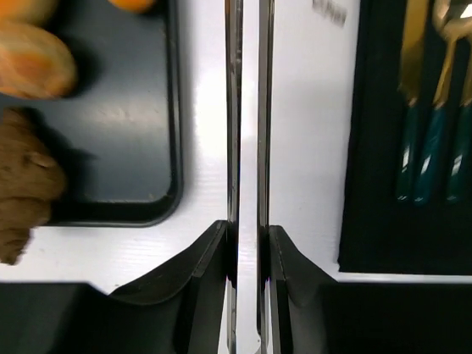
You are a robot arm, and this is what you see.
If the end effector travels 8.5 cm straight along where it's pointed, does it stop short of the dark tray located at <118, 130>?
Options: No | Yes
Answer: Yes
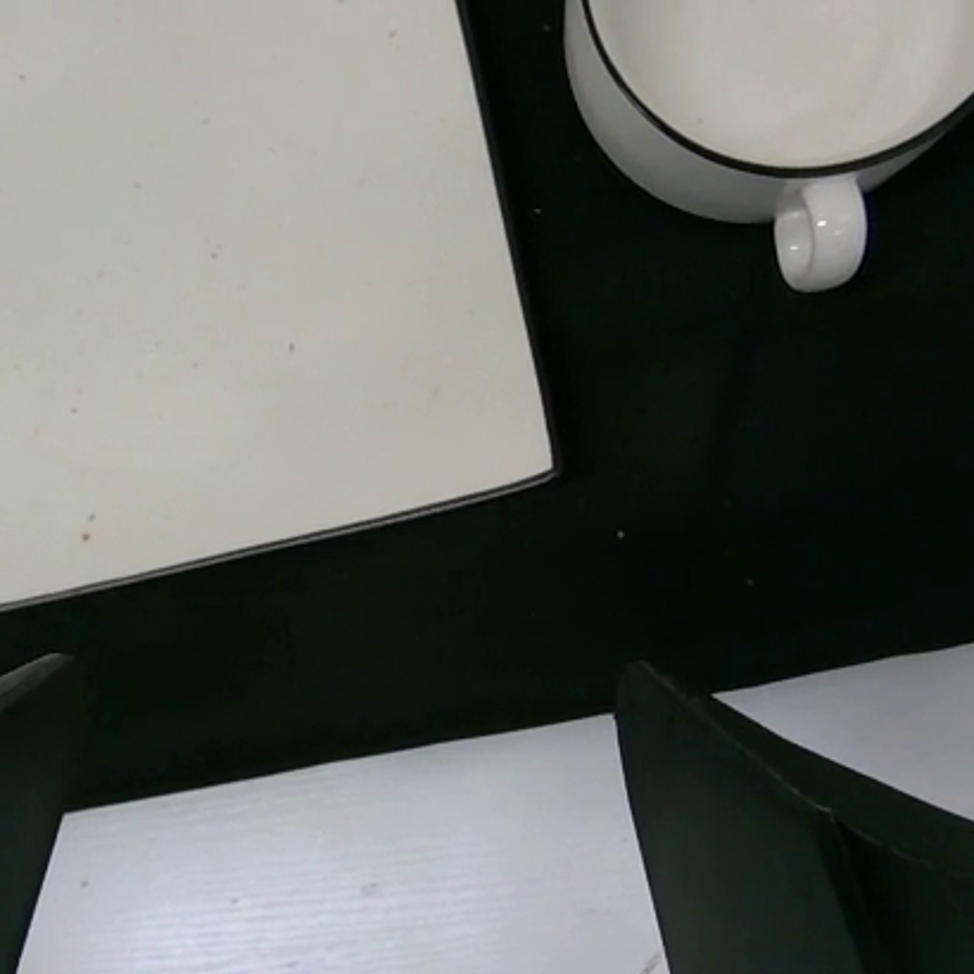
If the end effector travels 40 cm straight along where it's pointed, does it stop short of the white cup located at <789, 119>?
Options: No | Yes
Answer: No
